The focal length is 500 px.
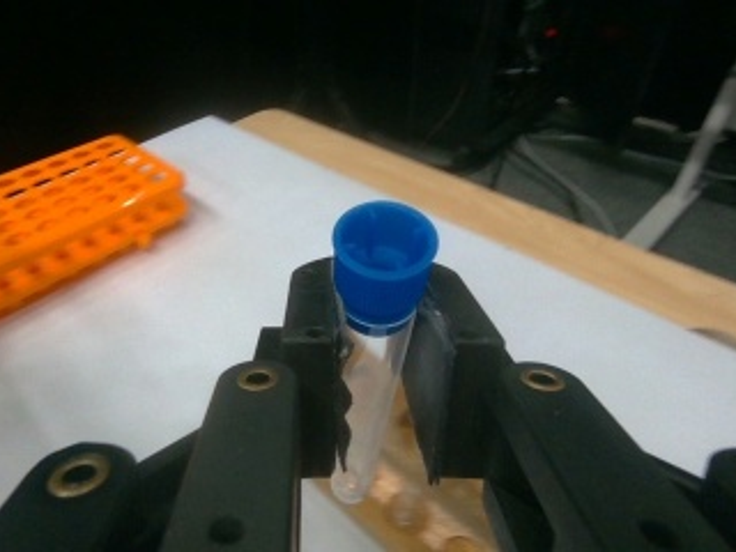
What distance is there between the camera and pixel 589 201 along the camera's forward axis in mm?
1642

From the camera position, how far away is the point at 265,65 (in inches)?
59.94

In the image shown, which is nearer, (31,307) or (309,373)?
(309,373)

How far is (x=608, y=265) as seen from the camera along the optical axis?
16.74 inches

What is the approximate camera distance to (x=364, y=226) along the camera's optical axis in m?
0.071

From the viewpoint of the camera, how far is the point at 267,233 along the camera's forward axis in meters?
0.418

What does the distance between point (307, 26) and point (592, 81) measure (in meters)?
0.975

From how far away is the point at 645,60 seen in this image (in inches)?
55.72

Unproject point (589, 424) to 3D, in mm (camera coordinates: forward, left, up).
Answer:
(61, -26, -17)

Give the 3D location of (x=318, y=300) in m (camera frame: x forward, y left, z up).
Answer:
(0.078, 0.008, -0.004)

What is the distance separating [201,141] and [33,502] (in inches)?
21.70

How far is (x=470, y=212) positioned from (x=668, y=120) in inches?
74.07

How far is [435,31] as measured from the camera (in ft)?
4.729

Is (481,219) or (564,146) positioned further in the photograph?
(564,146)

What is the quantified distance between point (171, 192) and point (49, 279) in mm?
112

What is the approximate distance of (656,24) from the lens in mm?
1360

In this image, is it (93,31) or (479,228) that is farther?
(93,31)

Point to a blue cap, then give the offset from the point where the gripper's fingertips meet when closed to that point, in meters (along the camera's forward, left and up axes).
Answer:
(382,274), offset (-0.047, -0.004, 0.007)
